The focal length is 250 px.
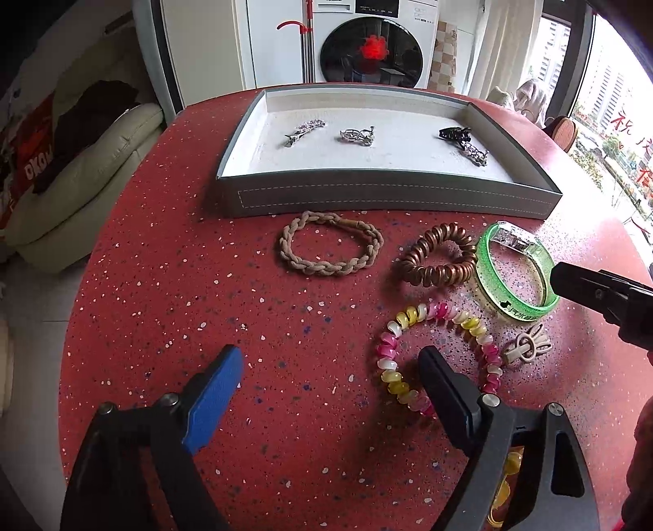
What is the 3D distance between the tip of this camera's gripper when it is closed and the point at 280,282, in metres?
0.045

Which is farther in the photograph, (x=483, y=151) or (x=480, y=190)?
(x=483, y=151)

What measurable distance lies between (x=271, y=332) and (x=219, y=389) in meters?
0.046

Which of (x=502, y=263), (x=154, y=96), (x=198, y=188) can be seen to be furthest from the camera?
(x=154, y=96)

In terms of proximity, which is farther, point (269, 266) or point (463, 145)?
point (463, 145)

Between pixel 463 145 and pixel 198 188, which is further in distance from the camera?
pixel 463 145

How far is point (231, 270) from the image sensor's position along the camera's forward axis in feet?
0.484

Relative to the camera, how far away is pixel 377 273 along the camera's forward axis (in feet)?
0.476

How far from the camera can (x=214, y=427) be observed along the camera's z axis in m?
0.075

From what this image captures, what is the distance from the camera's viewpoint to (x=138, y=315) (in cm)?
13.2

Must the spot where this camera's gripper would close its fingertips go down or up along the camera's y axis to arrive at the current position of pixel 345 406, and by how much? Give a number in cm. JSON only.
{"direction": "down", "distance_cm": 2.5}

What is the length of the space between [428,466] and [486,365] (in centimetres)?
6.3

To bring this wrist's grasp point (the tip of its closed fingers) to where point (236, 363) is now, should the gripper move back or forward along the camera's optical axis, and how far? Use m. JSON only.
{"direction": "back", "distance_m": 0.023}

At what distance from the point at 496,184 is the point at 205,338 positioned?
0.218 metres

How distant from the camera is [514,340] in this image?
121mm

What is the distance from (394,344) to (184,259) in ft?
0.471

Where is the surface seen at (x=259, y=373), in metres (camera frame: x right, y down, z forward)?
(-0.034, 0.047, 0.116)

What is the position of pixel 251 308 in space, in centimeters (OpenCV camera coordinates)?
(-4.3, 1.6, 13.4)

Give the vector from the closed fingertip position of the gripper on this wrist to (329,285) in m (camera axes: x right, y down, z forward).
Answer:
(0.000, -0.032, 0.011)

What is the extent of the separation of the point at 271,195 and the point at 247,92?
36.1 cm

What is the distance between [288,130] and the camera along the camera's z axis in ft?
0.780

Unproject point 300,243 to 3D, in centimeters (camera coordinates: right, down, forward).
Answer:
(-1.8, -2.3, 15.7)

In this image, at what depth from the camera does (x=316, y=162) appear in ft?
0.655

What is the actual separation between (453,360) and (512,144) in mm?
258

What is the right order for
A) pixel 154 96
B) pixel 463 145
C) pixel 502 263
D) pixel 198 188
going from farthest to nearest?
pixel 154 96, pixel 463 145, pixel 198 188, pixel 502 263

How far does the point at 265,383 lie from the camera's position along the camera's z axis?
11.3 cm

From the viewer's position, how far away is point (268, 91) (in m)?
0.248
